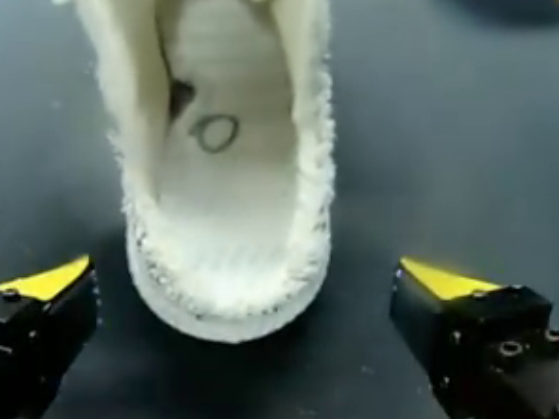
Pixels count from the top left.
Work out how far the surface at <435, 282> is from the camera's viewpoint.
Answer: In camera coordinates, the surface at <435, 282> has a depth of 9.4 centimetres.
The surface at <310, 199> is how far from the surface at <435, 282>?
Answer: The actual distance between the surface at <435, 282> and the surface at <310, 199> is close to 4.6 centimetres.
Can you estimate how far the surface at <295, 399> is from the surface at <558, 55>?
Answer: The distance from the surface at <558, 55> to the surface at <295, 399> is 34.9 centimetres.
